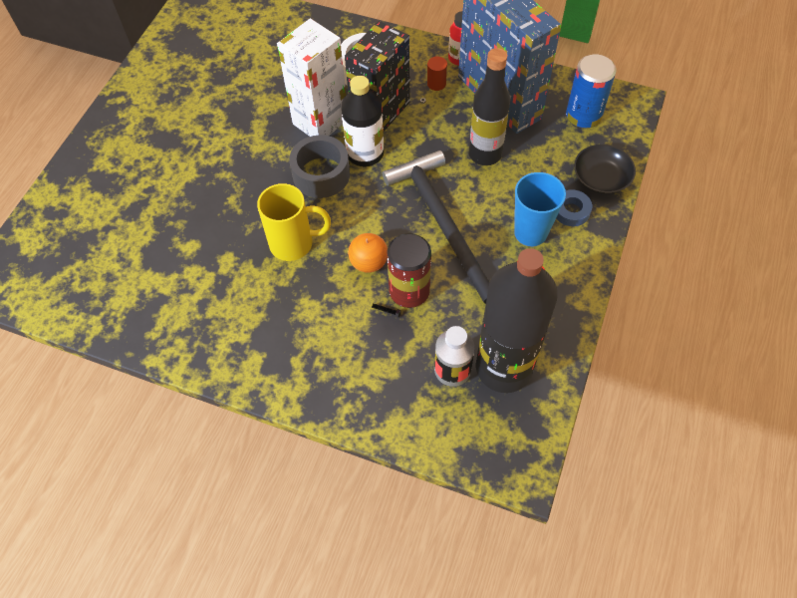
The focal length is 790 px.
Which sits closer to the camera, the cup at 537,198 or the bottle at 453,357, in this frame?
bottle
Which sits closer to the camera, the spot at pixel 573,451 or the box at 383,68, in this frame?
box at 383,68
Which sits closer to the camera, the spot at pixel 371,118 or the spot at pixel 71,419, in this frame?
spot at pixel 371,118
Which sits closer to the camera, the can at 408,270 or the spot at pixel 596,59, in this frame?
can at 408,270
